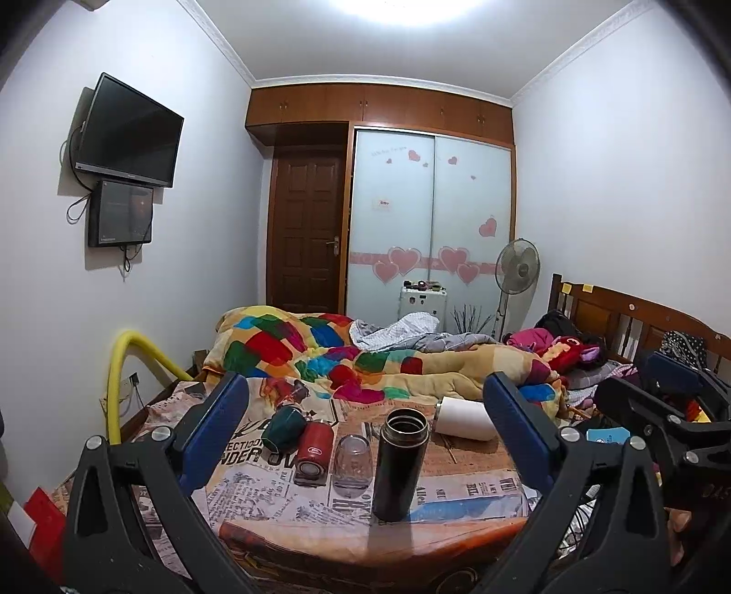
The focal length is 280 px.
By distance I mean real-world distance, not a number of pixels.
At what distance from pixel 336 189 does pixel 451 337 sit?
7.336ft

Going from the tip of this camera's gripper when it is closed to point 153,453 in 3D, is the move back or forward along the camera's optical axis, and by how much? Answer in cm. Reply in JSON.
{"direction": "back", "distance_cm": 7.6}

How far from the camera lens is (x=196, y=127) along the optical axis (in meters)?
1.38

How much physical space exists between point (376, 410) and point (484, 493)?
0.42 metres

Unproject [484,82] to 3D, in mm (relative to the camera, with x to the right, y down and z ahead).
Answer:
(1043, -1884, 1792)

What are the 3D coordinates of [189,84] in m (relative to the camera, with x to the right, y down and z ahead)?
(-1.119, -1.337, 1.124)

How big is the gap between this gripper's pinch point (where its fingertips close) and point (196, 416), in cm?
7.9

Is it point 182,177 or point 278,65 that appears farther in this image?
point 278,65

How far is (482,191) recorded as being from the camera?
2243 mm

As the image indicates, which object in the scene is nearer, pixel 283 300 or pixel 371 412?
pixel 371 412

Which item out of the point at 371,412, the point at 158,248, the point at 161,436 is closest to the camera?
the point at 161,436

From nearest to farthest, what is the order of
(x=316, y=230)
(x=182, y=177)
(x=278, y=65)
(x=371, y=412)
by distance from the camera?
(x=371, y=412)
(x=182, y=177)
(x=278, y=65)
(x=316, y=230)

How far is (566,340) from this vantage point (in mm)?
1069

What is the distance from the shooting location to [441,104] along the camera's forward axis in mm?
2064

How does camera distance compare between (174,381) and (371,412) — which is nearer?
(371,412)

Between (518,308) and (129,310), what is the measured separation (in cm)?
277.7

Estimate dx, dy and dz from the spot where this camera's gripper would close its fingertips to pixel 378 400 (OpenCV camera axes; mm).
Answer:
(40, 291, 706)

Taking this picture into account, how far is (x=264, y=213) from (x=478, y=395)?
279.7 centimetres

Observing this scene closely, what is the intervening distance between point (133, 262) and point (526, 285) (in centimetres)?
252.1

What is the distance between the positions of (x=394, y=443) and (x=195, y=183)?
1964mm

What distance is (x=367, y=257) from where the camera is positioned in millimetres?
2381

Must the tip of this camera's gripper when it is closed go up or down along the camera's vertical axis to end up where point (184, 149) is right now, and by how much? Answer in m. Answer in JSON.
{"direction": "up", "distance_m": 0.960}

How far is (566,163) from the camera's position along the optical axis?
1.41 m

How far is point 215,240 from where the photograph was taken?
1.97m

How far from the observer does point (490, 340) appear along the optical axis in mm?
1107

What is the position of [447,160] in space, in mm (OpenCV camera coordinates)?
(718, -1188, 2197)

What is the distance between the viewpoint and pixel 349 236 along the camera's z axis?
2.35m
